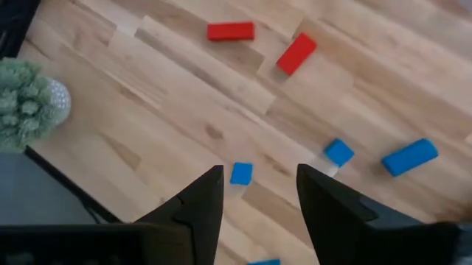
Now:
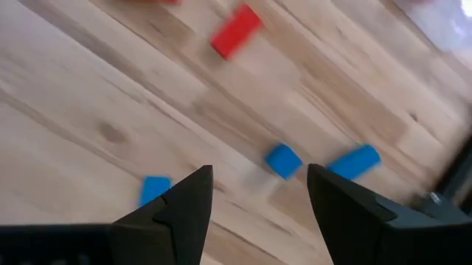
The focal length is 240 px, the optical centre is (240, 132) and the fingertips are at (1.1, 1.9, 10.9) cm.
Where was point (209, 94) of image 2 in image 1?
[278, 102]
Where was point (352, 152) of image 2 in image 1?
[407, 146]
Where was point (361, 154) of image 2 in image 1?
[416, 148]
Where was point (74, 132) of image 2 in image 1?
[190, 132]
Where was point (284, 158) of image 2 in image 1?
[339, 150]
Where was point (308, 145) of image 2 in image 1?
[364, 140]
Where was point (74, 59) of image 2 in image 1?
[190, 85]
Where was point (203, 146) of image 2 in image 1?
[275, 140]
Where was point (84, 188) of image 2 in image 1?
[197, 168]
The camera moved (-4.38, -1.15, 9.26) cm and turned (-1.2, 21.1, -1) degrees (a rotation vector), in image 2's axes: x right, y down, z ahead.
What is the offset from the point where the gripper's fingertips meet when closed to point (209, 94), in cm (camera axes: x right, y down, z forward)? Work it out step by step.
Same point in image 1: (278, 102)
Lens distortion: small
Corrected for the turn = (278, 102) rotated by (1.2, -21.1, 1) degrees = (189, 96)
Shift in x = 189 - 209 = -20 px
Pixels from centre = 189 - 240 = -51 px
Depth = (focal length * move right - pixels from centre * move ahead) / shift = (240 * (-4.38) - (-51) * 9.26) / (-20) = (-1051.2 - (-472.26)) / (-20) = -578.94 / (-20) = 28.9 cm
Right of the camera = (x - centre x) * depth / focal length = (209 - 240) * 28.9 / 240 = -3.7 cm
Down from the camera = (y - centre y) * depth / focal length = (94 - 132) * 28.9 / 240 = -4.6 cm
Offset = (right, down, depth) - fingertips = (-3.7, -4.6, 28.9) - (1.1, 1.9, 10.9) = (-4.8, -6.5, 18.0) cm
Would the fingertips close on that exact spot? no
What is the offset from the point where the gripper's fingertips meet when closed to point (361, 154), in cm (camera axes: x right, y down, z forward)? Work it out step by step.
Same point in image 1: (416, 148)
Lens distortion: small
Corrected for the turn = (416, 148) rotated by (1.2, -21.1, 1) degrees = (305, 143)
Shift in x = 305 - 361 = -56 px
Pixels from centre = 305 - 240 = 65 px
Depth = (focal length * move right - pixels from centre * move ahead) / shift = (240 * (-4.38) - 65 * 9.26) / (-56) = (-1051.2 - 601.9) / (-56) = -1653.1 / (-56) = 29.5 cm
Right of the camera = (x - centre x) * depth / focal length = (361 - 240) * 29.5 / 240 = 14.9 cm
Down from the camera = (y - centre y) * depth / focal length = (154 - 132) * 29.5 / 240 = 2.7 cm
Offset = (right, down, depth) - fingertips = (14.9, 2.7, 29.5) - (1.1, 1.9, 10.9) = (13.8, 0.8, 18.6) cm
Would the fingertips close on that exact spot? no
